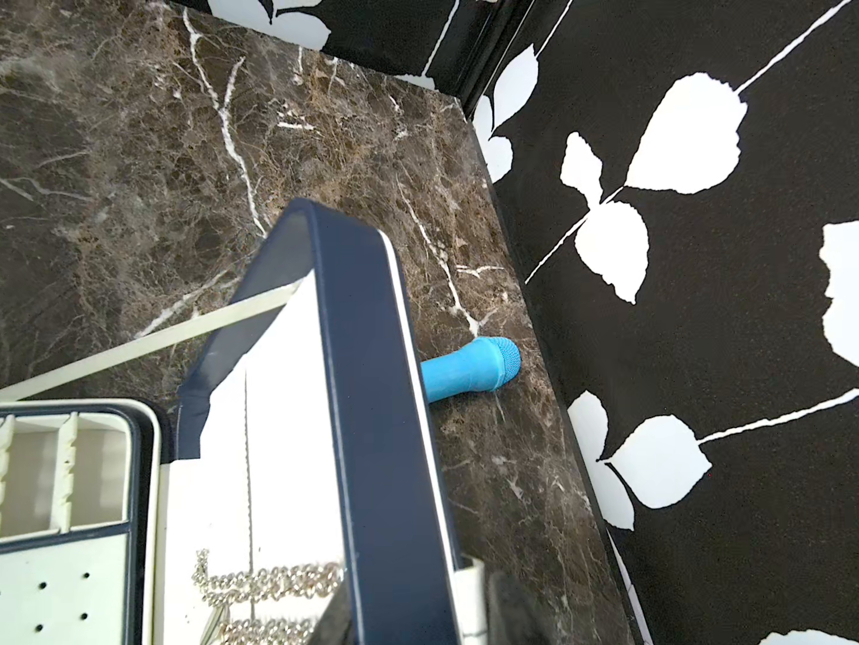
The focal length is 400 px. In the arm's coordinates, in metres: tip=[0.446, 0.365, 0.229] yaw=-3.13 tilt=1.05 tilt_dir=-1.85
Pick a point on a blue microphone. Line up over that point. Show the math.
Blue microphone: at (483, 364)
Going straight down, the gripper lands at: (427, 589)
Offset right in the picture ≈ 0.129 m
Offset up in the picture ≈ 0.168 m
Picture right, in the arm's axes = (cos(yaw), sin(yaw)) = (cos(-3.13), sin(-3.13)) = (-1.000, -0.012)
Picture up, in the arm's axes = (-sin(yaw), cos(yaw)) = (0.012, -1.000)
Move = offset right × picture right + offset up × picture up = 0.129 × (-1.000, -0.012) + 0.168 × (0.012, -1.000) = (-0.127, -0.170) m
Target = tip + move = (0.446, 0.365) + (-0.127, -0.170) = (0.319, 0.195) m
Distance to move = √((-0.127)² + (-0.170)²) = 0.212 m
Lined up before moving (within 0.02 m)? 0.212 ≥ 0.02, so no
